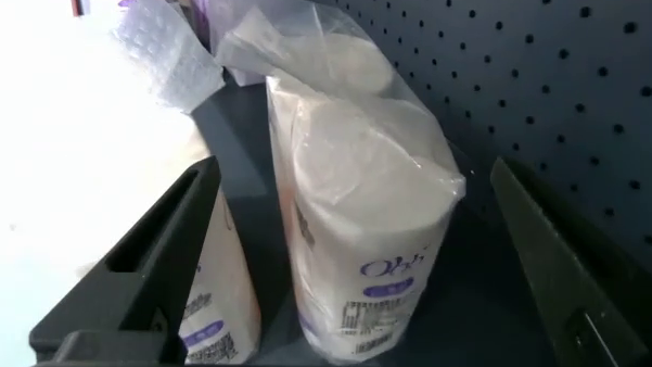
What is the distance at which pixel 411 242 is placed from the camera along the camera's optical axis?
0.453 feet

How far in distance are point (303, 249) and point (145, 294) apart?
9.7 cm

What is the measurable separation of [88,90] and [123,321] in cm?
14.4

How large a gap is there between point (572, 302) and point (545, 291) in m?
0.011

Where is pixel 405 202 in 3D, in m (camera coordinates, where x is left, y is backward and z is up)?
(-0.030, -0.137, -0.007)

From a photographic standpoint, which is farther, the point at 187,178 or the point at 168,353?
the point at 187,178

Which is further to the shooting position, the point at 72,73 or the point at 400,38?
the point at 400,38

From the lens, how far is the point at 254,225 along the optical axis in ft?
1.065

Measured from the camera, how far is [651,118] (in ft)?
0.752

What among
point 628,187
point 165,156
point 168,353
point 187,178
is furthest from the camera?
point 628,187

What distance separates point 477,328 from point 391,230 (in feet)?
0.600

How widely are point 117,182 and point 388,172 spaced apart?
10.2cm

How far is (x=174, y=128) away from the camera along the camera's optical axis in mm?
157

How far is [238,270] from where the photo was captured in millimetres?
184

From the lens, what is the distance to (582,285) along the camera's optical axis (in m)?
0.076

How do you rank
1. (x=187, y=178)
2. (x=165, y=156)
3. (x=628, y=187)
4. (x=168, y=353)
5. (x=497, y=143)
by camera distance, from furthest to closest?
(x=497, y=143) > (x=628, y=187) > (x=165, y=156) > (x=187, y=178) > (x=168, y=353)

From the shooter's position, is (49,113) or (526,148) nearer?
(49,113)

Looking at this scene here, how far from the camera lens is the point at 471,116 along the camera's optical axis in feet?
1.149

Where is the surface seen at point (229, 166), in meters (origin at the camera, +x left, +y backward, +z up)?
(0.102, -0.380, 0.018)

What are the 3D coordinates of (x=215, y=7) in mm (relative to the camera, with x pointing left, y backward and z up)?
(141, -451, 225)

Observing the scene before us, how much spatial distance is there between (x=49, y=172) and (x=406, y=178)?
0.135m

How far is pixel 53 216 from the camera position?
0.406 ft

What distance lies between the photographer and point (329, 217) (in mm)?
137
